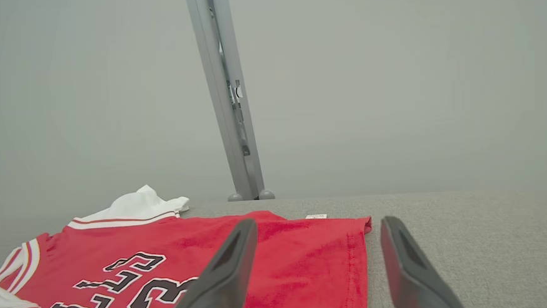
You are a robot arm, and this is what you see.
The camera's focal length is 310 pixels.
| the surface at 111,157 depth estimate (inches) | 33.1 |
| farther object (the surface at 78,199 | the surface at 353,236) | surface at 78,199 |
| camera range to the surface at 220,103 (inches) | 28.8 |
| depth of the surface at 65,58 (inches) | 30.4 |
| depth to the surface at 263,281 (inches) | 10.6 |
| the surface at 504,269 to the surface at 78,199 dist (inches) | 39.8 |
